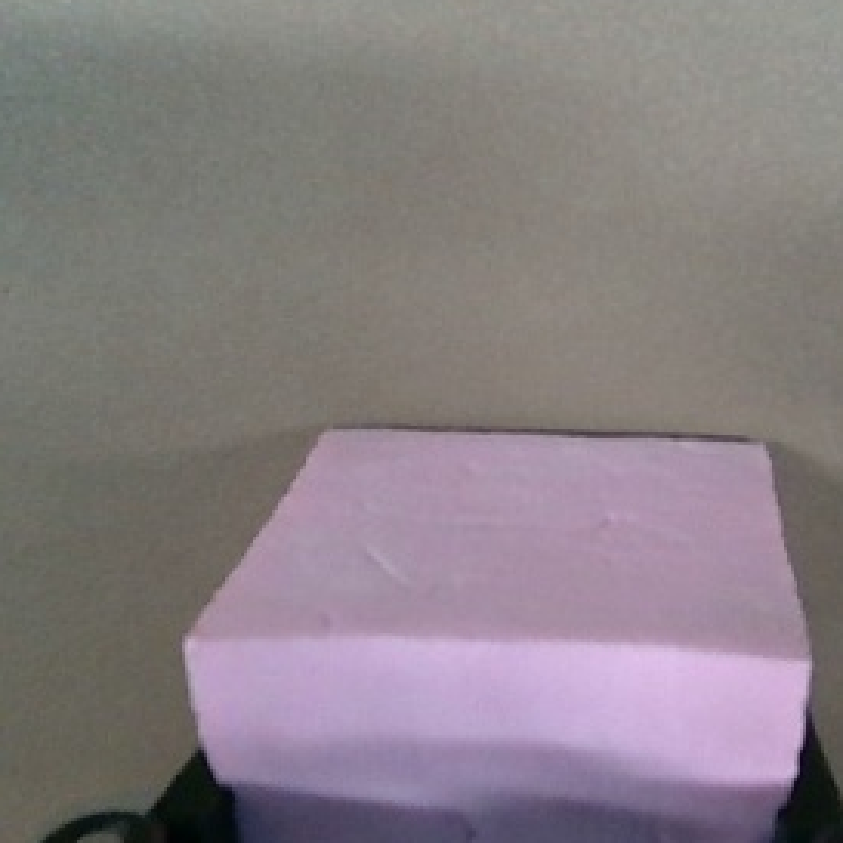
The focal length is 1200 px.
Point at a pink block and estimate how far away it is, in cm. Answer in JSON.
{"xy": [498, 668], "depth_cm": 11.8}
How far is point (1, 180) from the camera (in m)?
0.167
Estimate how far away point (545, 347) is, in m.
0.171
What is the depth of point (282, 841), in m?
0.125
